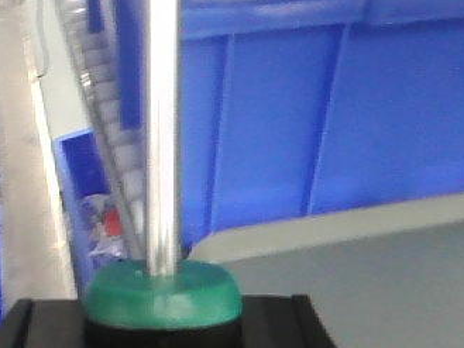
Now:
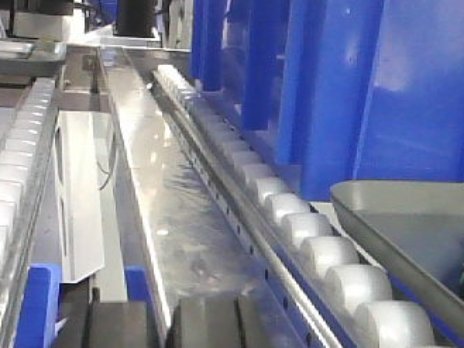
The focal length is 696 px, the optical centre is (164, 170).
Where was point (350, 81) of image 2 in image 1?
[203, 158]
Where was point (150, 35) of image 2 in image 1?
out of view
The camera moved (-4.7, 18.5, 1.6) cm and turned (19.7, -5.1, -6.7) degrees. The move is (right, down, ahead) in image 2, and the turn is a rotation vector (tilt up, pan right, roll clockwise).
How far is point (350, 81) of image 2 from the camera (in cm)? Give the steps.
Same point in image 1: (203, 158)
Lens distortion: small
With the camera's turn undone = (203, 158) rotated by (-19.7, 5.1, 6.7) degrees = (257, 415)
Parallax in y = 415 - 81 = 334 px
Pixels from centre = 415 - 170 = 245 px
Depth = (focal length * move down - pixels from centre * move ahead) / parallax = (696 * 18.5 - 245 * 1.6) / 334 = (12876 - 392) / 334 = 12484 / 334 = 37.4 cm
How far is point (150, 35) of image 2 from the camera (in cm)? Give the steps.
Same point in image 1: out of view, so can't triangulate
Depth ~ 138.0 cm
